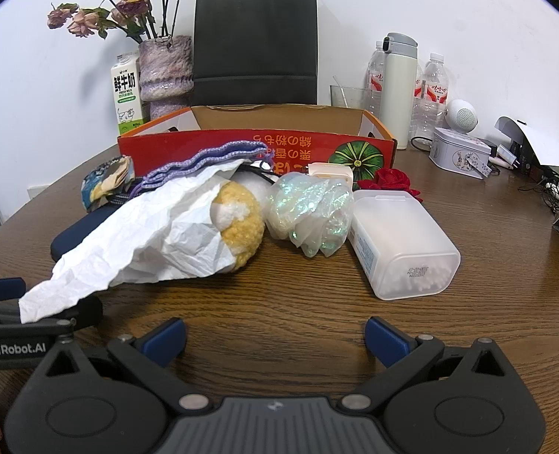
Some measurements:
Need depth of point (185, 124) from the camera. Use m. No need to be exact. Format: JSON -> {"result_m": 0.44}
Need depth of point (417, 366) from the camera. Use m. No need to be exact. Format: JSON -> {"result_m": 0.07}
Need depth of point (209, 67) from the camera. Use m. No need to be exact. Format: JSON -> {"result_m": 0.47}
